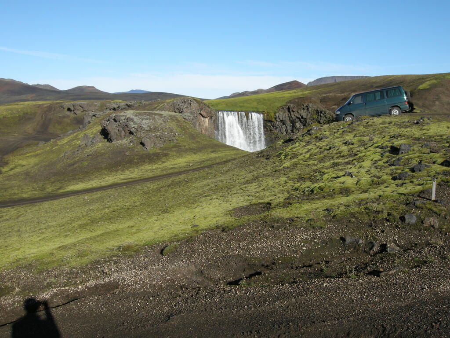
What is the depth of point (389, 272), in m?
4.365
